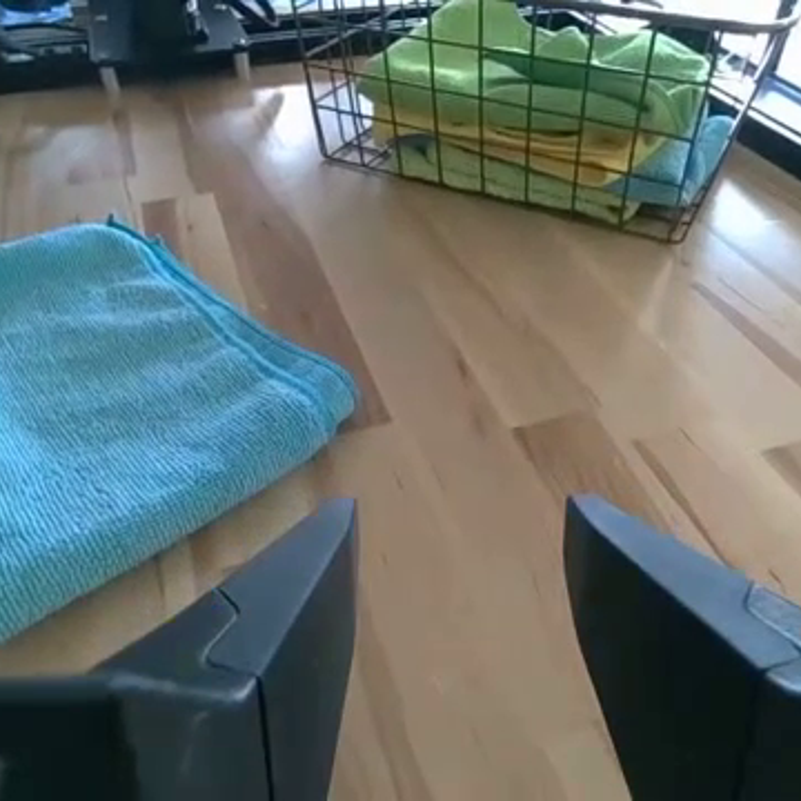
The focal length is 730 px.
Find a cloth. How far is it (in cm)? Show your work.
Location: (470, 74)
Edges: (376, 55), (705, 79)
Apparent size = sqrt((705 - 376)**2 + (79 - 55)**2) = 330 px
Actual size ~ 19.7 cm
Depth = focal length * actual size / apparent size = 730 * 19.7 / 330 = 43.6 cm
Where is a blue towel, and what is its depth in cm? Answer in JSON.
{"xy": [94, 408], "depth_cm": 28.9}
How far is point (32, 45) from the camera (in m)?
0.589
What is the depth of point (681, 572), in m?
0.079
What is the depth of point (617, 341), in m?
0.346
